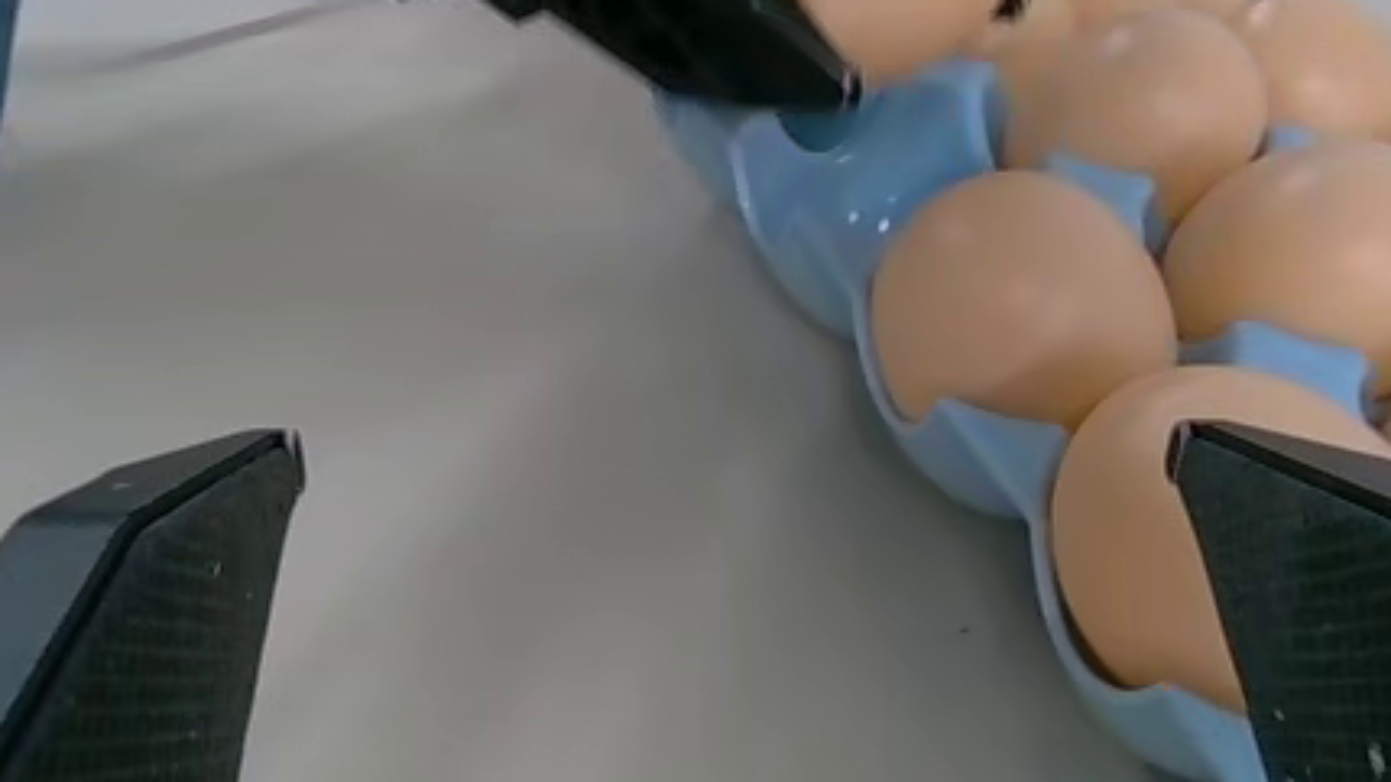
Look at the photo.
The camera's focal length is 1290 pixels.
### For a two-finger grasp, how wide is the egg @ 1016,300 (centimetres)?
Approximately 4.0 centimetres

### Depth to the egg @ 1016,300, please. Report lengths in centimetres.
Approximately 17.2 centimetres

